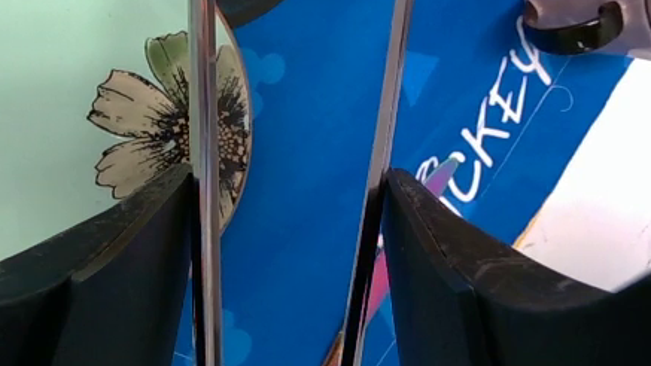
Looking across the image horizontally, which side of the gripper fingers is the plate at [17, 33] on?
(1) right (2) left
(2)
Would the fingertips stop short of the plate at [17, 33] with the gripper advancing 0.05 m?
(1) Yes (2) No
(1)
